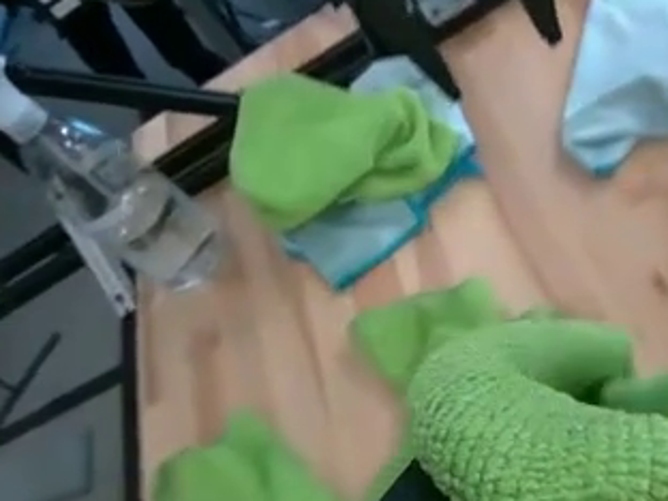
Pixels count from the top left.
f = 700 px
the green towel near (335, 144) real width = 174 millimeters.
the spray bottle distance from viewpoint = 614 millimeters.
